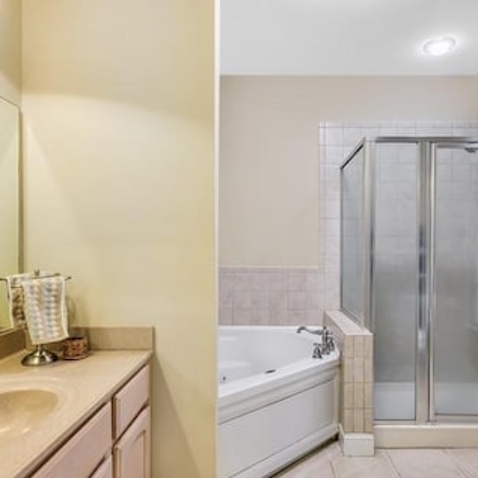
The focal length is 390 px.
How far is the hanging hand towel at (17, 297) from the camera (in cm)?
145.2
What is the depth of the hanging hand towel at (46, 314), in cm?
143.9
